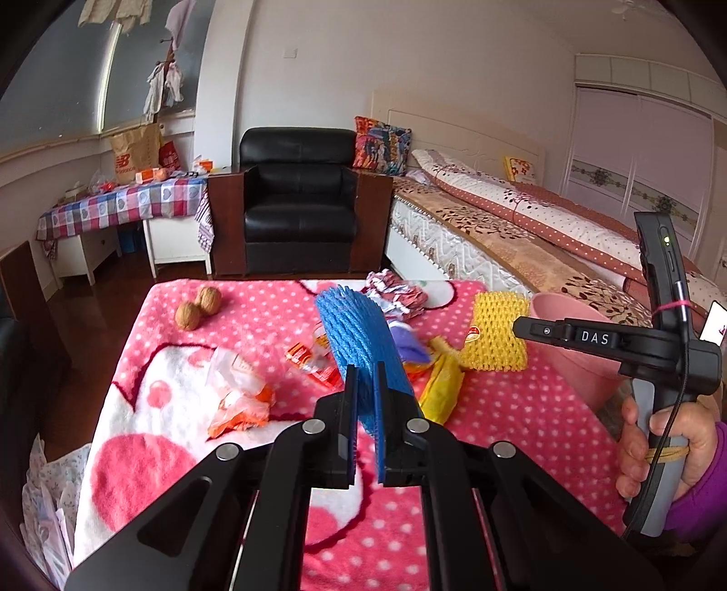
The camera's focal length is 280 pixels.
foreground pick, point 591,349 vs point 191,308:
Point 591,349.
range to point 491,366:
21.5 cm.
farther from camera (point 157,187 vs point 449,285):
Point 157,187.
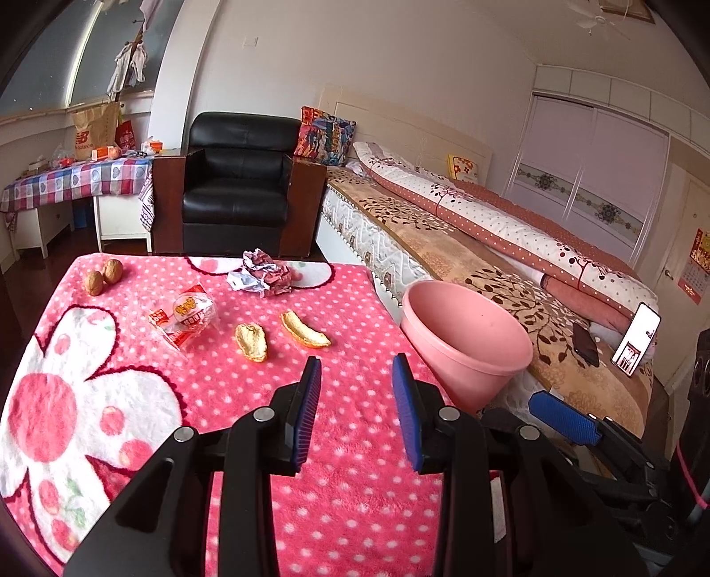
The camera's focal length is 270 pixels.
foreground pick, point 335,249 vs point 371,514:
Point 371,514.
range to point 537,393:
14.8 cm.
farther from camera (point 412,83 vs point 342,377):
Point 412,83.
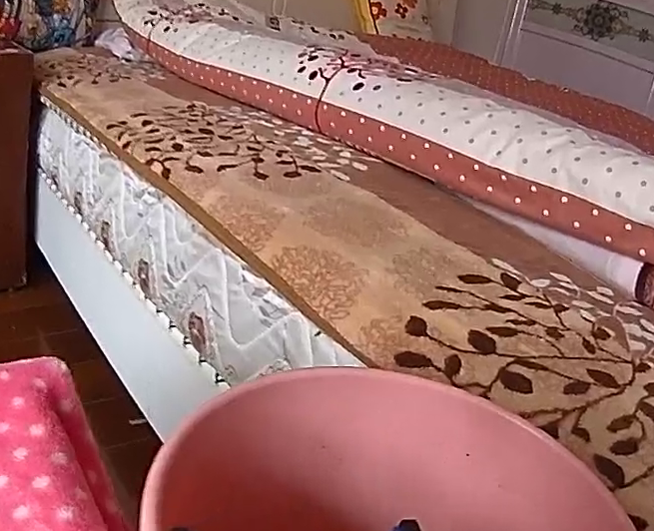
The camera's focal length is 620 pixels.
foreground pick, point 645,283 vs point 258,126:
Point 645,283.
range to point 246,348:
61.9 cm.
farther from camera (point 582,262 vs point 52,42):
Point 52,42.
